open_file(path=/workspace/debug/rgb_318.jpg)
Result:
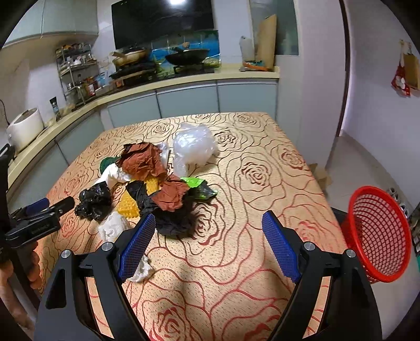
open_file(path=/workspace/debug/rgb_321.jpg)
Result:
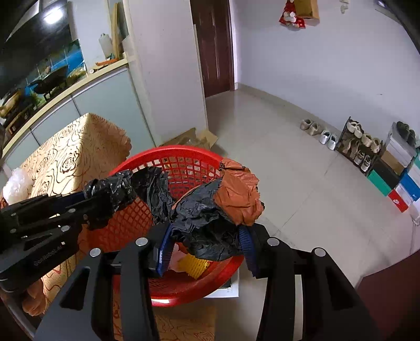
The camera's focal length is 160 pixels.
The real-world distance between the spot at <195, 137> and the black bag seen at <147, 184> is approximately 884 millimetres.
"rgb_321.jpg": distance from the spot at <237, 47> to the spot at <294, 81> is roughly 874 millimetres
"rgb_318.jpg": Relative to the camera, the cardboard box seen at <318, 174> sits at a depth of 854 millimetres.
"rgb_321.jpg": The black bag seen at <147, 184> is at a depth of 119 millimetres.
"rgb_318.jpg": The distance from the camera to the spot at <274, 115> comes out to 966 millimetres.
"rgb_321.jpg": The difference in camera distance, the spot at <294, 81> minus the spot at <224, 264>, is 1160 millimetres.
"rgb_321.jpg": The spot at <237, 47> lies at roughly 1574 millimetres from the camera.
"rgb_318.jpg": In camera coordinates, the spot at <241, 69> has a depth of 879 millimetres.
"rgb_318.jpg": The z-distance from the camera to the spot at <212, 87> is 852 millimetres.
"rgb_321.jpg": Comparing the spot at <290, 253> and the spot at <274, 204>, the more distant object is the spot at <274, 204>.
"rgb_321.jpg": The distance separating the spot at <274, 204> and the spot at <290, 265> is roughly 898 millimetres.
